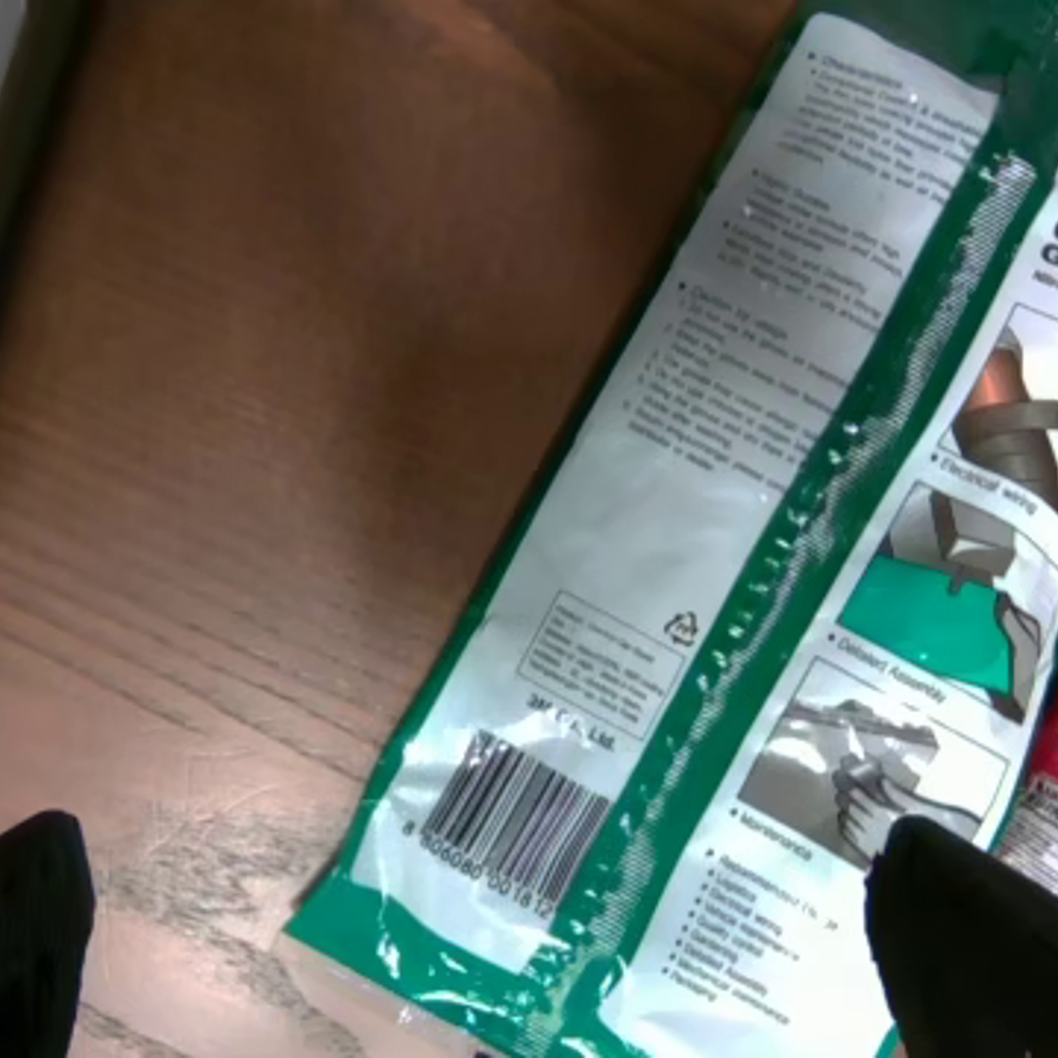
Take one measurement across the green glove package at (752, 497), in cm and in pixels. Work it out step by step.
Physical size: about 12.6 cm
Edge pixels: (583, 404), (1054, 664)
Size in the image = sqrt((1054 - 583)^2 + (664 - 404)^2) = 538 px
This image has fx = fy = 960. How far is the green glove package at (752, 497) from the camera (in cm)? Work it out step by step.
Depth = focal length * physical size / size in the image = 960 * 12.6 / 538 = 22.5 cm
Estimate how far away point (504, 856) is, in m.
0.222
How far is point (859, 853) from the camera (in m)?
0.222
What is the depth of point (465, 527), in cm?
23.4
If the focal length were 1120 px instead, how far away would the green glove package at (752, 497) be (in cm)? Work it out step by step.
Depth = focal length * physical size / size in the image = 1120 * 12.6 / 538 = 26.2 cm
